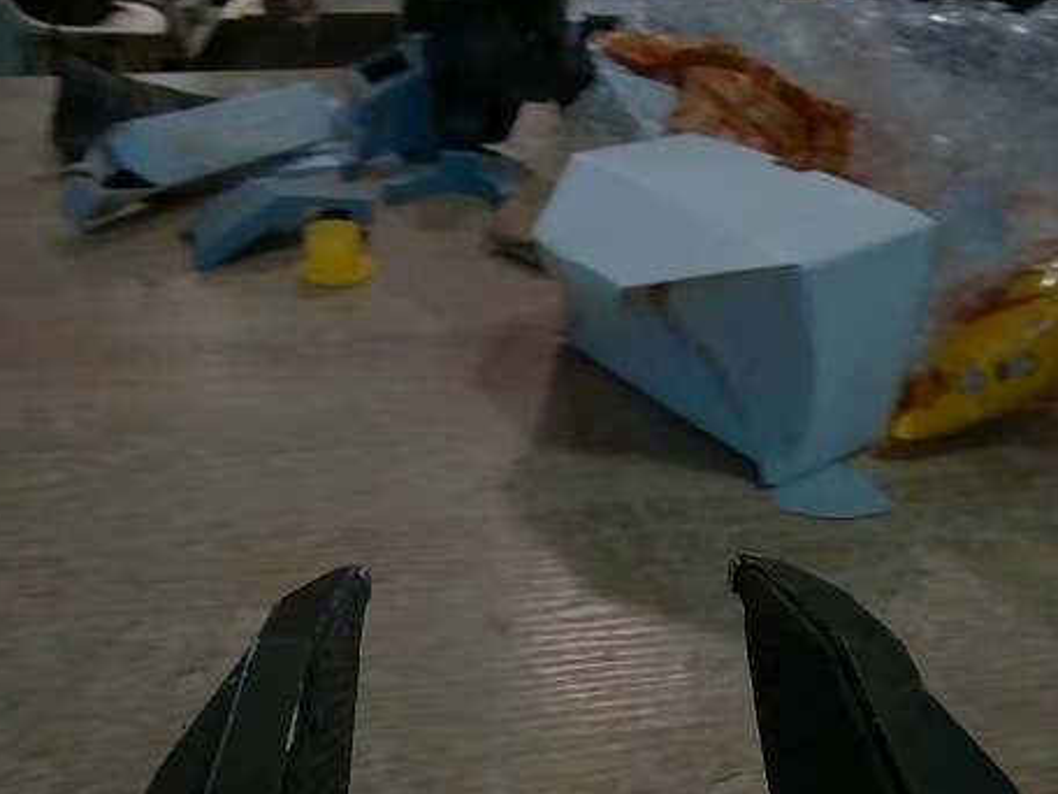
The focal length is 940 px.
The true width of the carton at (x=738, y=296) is 0.10 m.
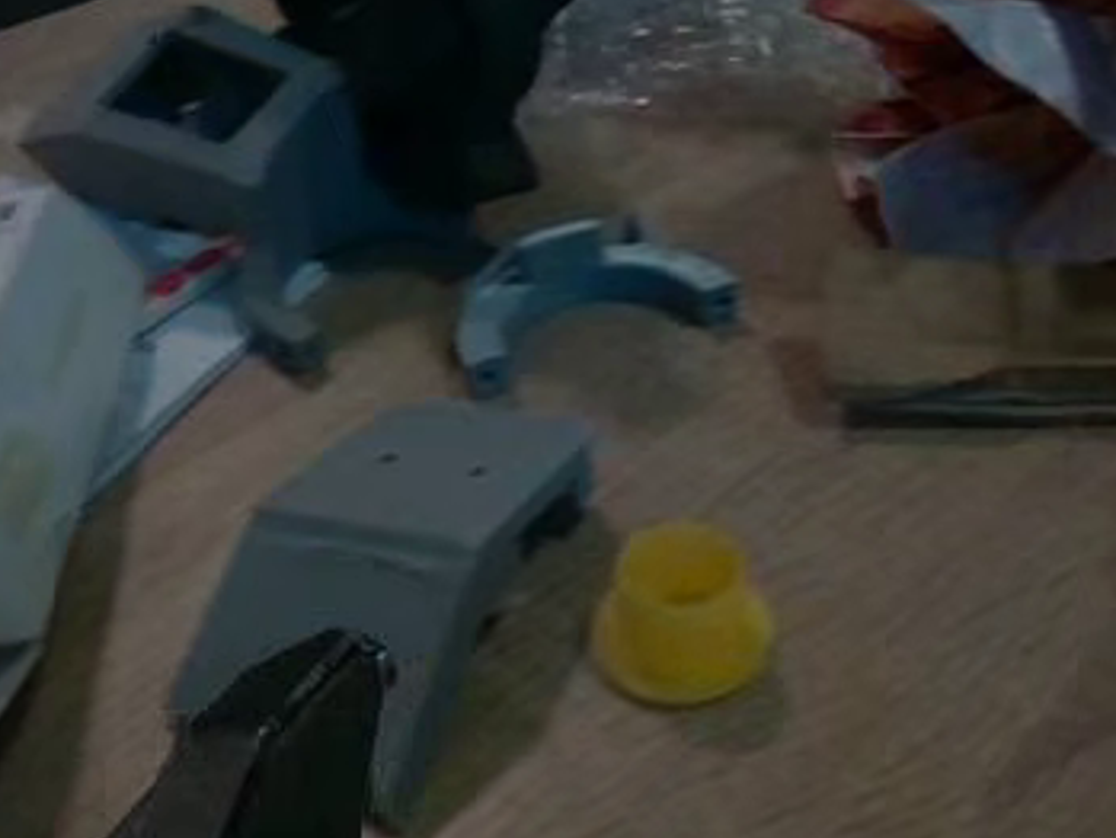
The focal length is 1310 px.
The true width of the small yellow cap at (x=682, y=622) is 0.03 m.
